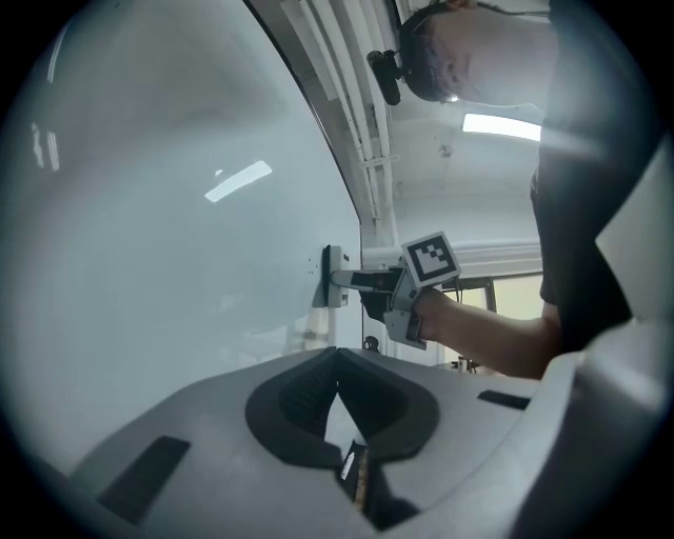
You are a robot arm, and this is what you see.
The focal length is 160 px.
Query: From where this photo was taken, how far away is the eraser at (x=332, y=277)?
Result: Roughly 26.8cm.
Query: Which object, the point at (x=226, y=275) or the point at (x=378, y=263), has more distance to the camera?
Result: It's the point at (x=378, y=263).
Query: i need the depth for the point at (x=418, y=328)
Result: It's about 21.3cm away.
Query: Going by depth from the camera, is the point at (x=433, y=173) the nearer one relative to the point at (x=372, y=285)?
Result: No.
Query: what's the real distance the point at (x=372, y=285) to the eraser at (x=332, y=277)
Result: Roughly 7.0cm in a straight line.
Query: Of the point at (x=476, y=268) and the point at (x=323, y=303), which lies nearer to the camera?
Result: Pretty sure it's the point at (x=323, y=303).
